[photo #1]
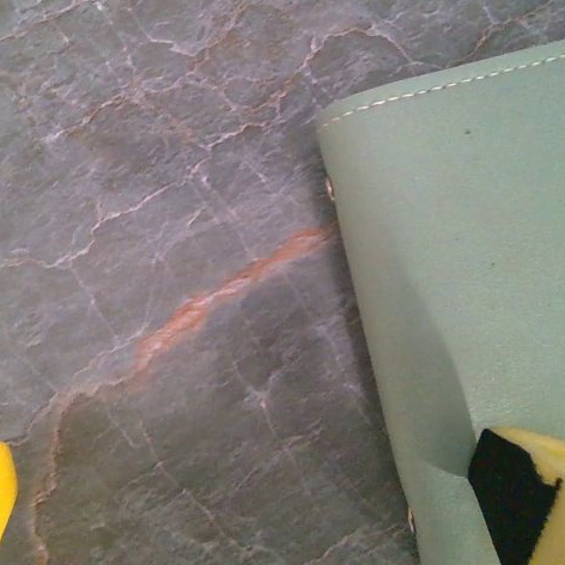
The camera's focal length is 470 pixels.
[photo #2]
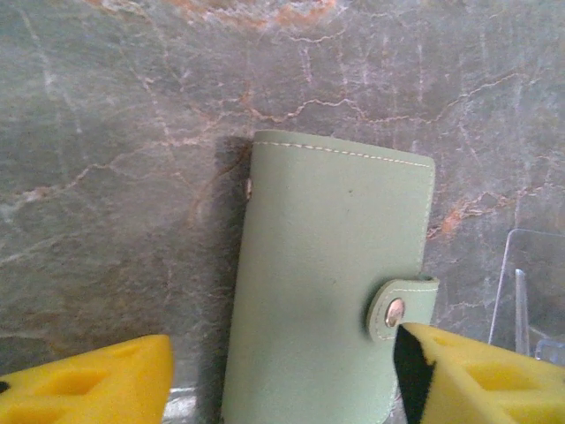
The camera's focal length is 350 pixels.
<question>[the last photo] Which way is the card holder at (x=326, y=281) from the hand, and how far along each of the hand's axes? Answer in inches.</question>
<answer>Right by 0.5 inches, up by 0.4 inches and forward by 0.5 inches</answer>
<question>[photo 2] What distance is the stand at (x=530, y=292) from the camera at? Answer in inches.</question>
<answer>8.5 inches</answer>
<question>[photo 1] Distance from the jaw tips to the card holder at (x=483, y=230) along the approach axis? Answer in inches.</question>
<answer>0.8 inches</answer>
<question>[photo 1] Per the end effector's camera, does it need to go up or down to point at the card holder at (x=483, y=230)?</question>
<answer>Up</answer>
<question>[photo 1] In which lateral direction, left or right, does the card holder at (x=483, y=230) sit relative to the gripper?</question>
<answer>Right</answer>
